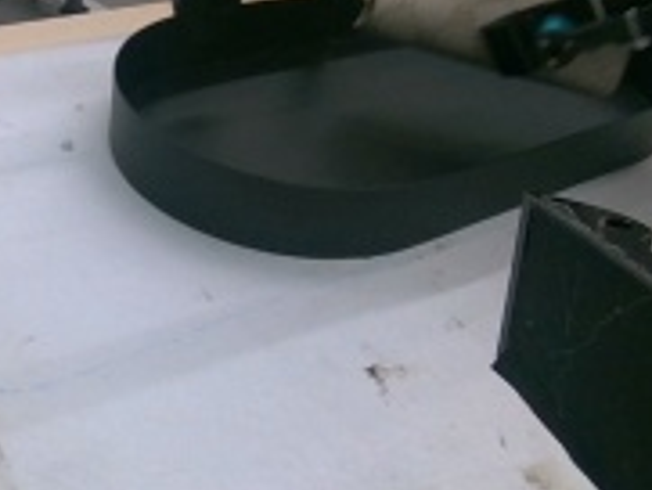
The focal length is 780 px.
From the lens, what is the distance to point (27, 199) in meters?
0.274

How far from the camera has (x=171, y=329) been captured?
9.38 inches

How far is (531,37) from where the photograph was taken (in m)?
0.335

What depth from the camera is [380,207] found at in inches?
10.85

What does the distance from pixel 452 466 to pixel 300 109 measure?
19.6cm

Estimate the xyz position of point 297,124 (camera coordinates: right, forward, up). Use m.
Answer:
(-0.014, 0.358, 0.054)

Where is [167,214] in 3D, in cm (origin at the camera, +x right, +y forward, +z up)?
(-5.8, 28.3, 1.1)

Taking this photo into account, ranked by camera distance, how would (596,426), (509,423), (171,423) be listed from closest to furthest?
(596,426), (171,423), (509,423)

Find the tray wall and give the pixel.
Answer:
(405, 185)

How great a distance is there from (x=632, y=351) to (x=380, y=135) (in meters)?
0.279

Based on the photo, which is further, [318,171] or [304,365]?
[318,171]

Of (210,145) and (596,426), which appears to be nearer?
(596,426)

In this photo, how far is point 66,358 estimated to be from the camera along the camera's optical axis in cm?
21.9

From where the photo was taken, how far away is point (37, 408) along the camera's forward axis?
20.3 centimetres

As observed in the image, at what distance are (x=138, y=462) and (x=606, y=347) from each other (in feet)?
0.447

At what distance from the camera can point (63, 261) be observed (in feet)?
0.827

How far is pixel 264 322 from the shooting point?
0.823 ft

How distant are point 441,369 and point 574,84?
169 millimetres
